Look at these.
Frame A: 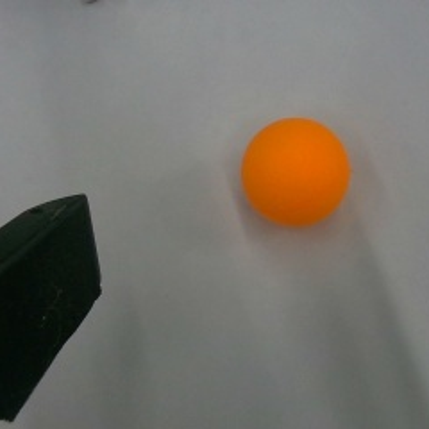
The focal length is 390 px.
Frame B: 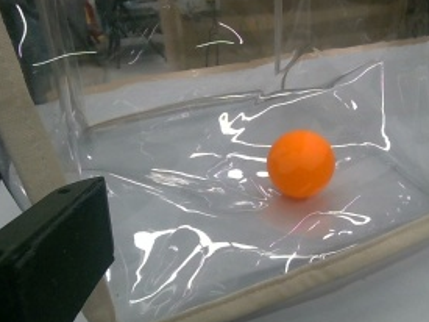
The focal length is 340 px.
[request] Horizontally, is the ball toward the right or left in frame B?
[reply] Right
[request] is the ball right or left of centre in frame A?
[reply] Right
